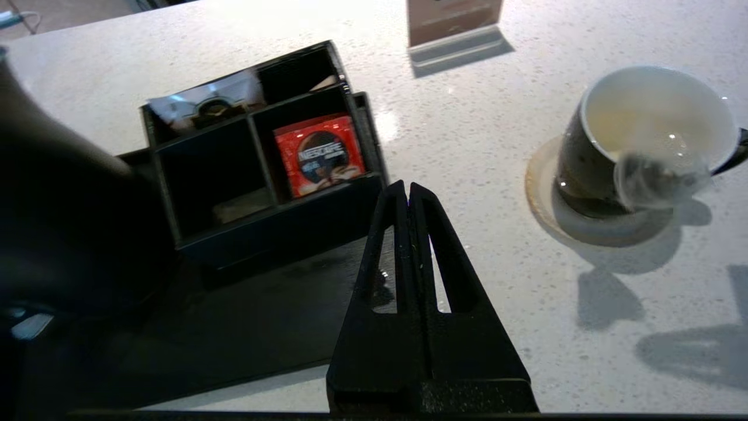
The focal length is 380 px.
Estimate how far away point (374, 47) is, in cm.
42.9
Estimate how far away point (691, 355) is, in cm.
27.7
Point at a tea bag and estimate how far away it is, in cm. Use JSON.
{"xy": [648, 182], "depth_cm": 22.3}
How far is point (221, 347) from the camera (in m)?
0.320
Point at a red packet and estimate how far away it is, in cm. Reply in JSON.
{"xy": [319, 152], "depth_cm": 32.1}
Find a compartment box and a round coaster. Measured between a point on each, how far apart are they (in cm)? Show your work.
Compartment box: at (263, 234), depth ≈ 30.9 cm
Round coaster: at (541, 196), depth ≈ 34.0 cm
Offset across the image ≈ 24.3 cm
Depth offset = 34.0 - 30.9 = 3.1 cm
Distance = √(offset across the image² + depth offset²) = √(24.3² + 3.1²) = 24.5 cm
